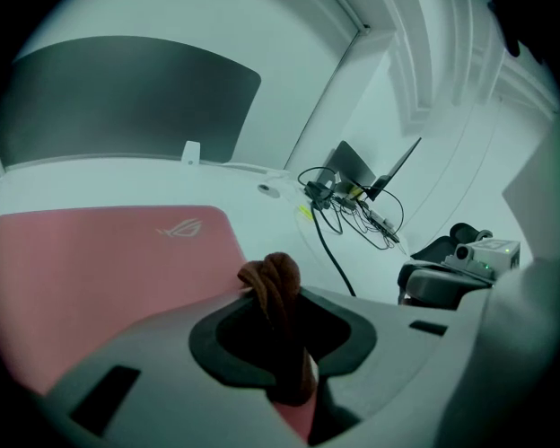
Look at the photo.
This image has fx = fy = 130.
measured depth of the point at x=315, y=260: 22.5 cm
the bunched brown cloth at pixel x=275, y=286 vs the point at x=203, y=133 farther: The point at x=203, y=133
the point at x=190, y=290 distance from viewpoint: 10.7 cm
estimated depth of the point at x=385, y=171: 115.8 cm
distance between the bunched brown cloth at pixel x=275, y=286 and the point at x=315, y=152: 71.4 cm
depth reading for the point at x=280, y=128: 59.2 cm
the point at x=315, y=152 observed depth: 64.0 cm
